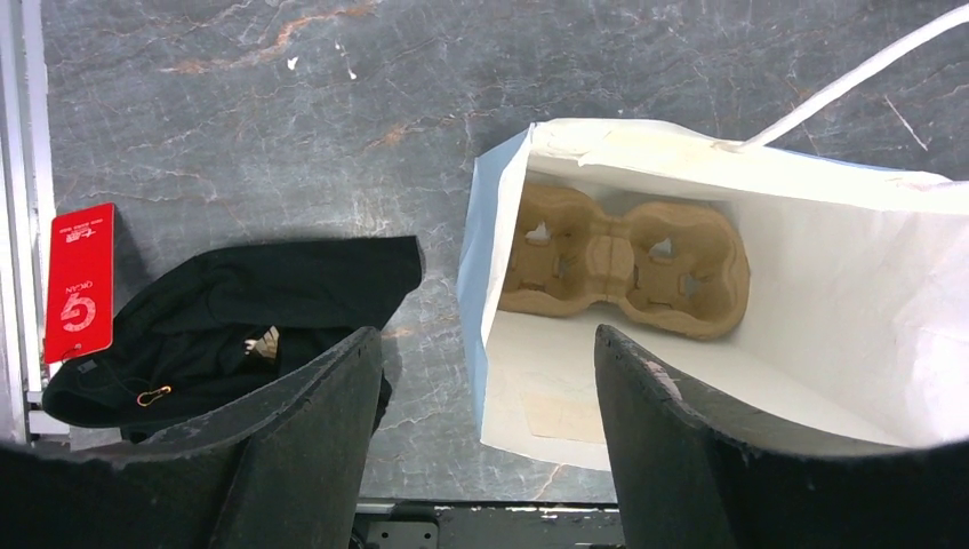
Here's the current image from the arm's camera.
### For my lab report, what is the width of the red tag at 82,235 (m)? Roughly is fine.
approximately 0.05 m

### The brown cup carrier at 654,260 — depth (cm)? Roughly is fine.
approximately 42 cm

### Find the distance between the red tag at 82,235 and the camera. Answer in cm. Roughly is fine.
approximately 39 cm

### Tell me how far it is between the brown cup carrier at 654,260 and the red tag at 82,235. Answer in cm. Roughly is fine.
approximately 46 cm

